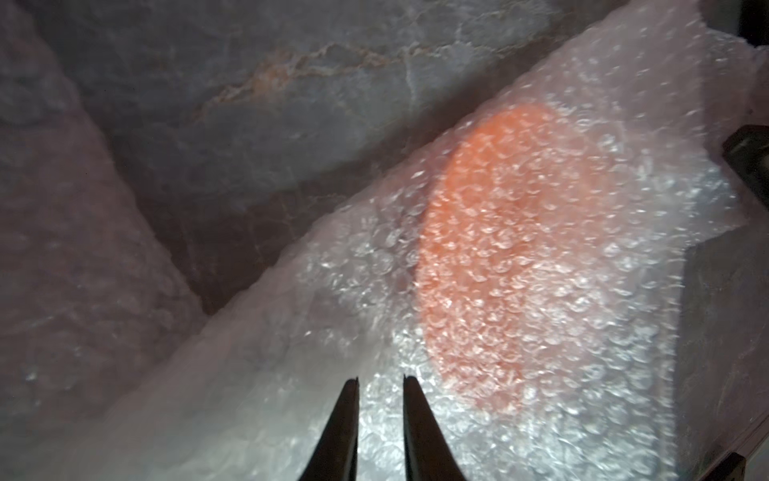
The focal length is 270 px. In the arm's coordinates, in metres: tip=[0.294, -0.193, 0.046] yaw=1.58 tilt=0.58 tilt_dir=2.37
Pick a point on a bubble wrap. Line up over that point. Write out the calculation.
Bubble wrap: pixel (490, 276)
Spot straight below the gripper: (365, 366)
Offset right in the image ≈ 0.052 m
Offset up in the image ≈ 0.033 m
Image right, in the arm's axes = (cos(yaw), sin(yaw)) = (cos(1.58), sin(1.58)) = (-0.009, 1.000)
Image up, in the arm's axes = (-sin(yaw), cos(yaw)) = (-1.000, -0.009)
Move = offset right · image right + offset up · image up = 0.052 · (-0.009, 1.000) + 0.033 · (-1.000, -0.009) = (-0.033, 0.052) m
Goal = tip + move = (0.294, -0.193) + (-0.033, 0.052) = (0.261, -0.141) m
Distance to move = √((-0.033)² + 0.052²) = 0.062 m
Lined up before moving (within 0.02 m)? 0.062 ≥ 0.02, so no
